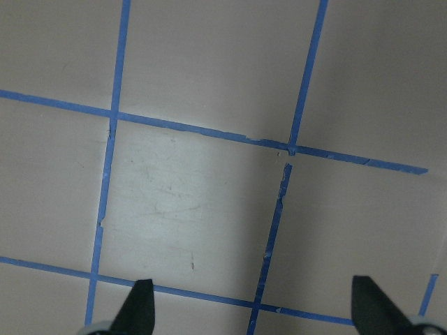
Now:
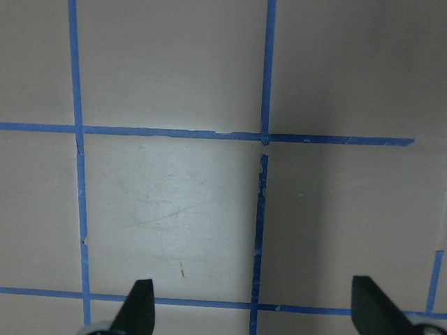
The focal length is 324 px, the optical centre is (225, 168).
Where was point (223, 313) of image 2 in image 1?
[225, 308]
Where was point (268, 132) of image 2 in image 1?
[296, 143]
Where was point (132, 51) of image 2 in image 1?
[179, 47]
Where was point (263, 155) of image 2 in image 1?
[288, 165]
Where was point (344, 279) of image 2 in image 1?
[344, 290]
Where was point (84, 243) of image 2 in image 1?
[101, 225]
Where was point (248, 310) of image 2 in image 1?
[249, 309]
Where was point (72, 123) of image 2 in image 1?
[109, 108]
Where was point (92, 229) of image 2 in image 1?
[111, 212]
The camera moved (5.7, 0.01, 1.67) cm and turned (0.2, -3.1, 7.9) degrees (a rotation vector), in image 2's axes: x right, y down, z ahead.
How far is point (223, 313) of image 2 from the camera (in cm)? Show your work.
Match in image 1: (225, 308)
Lens distortion: small
Corrected for the turn = (225, 308) rotated by (-0.2, 3.1, -7.9) degrees = (262, 307)
Parallax in x = 262 − 223 = 39 px
Pixels from centre = 262 − 225 = 37 px
Depth = (focal length × move right − pixels from centre × move ahead) ÷ parallax = (324 × 5.7 − 37 × 1.67) ÷ 39 = (1846.8 − 61.79) ÷ 39 = 1785.01 ÷ 39 = 45.8 cm
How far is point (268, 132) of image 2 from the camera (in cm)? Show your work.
Match in image 1: (296, 143)
Lens distortion: small
Corrected for the turn = (296, 143) rotated by (-0.2, 3.1, -7.9) degrees = (310, 133)
Parallax in x = 310 − 268 = 42 px
Pixels from centre = 310 − 225 = 85 px
Depth = (focal length × move right − pixels from centre × move ahead) ÷ parallax = (324 × 5.7 − 85 × 1.67) ÷ 42 = (1846.8 − 141.95) ÷ 42 = 1704.85 ÷ 42 = 40.6 cm
